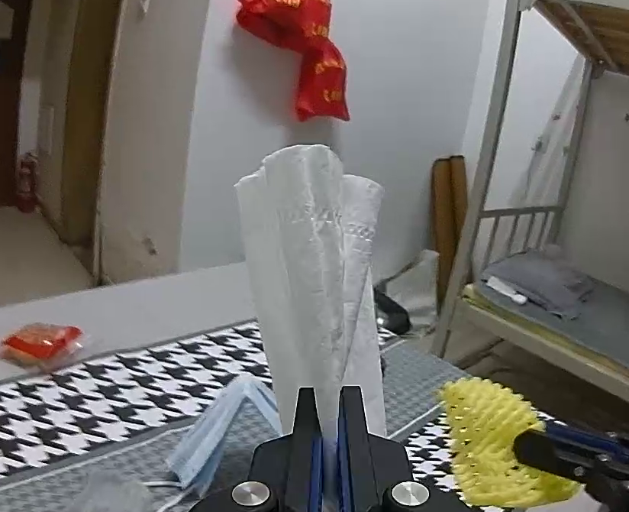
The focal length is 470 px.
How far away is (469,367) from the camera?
73.52 inches

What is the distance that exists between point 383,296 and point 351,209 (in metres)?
1.820

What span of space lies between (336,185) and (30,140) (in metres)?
3.966

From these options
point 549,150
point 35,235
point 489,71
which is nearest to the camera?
point 549,150

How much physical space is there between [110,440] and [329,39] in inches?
63.68

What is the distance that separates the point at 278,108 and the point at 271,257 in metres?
1.561

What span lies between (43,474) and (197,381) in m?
0.180

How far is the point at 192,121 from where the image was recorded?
138.6 cm

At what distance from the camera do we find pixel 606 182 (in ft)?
6.295

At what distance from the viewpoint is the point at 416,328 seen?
2158 millimetres

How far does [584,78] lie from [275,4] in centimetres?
154.0

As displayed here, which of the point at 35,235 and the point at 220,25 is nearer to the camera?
the point at 220,25

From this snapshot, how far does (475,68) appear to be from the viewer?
2320 millimetres

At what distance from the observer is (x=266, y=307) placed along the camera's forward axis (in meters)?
0.116

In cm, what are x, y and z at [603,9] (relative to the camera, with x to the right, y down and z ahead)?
(88.0, -77.5, 110.5)

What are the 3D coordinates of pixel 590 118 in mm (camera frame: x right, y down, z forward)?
(1329, -682, 1933)

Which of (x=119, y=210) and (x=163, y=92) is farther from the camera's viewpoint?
(x=119, y=210)

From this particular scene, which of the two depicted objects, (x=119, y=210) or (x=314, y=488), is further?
(x=119, y=210)

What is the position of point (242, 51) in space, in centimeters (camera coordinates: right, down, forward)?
(-23.4, -65.9, 140.7)

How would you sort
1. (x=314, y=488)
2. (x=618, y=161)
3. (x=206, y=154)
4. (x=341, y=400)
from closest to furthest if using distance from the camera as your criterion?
(x=314, y=488)
(x=341, y=400)
(x=206, y=154)
(x=618, y=161)

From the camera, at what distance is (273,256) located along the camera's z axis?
0.374 ft

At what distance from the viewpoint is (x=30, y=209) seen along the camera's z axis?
3198mm

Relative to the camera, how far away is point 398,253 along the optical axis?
2390 mm
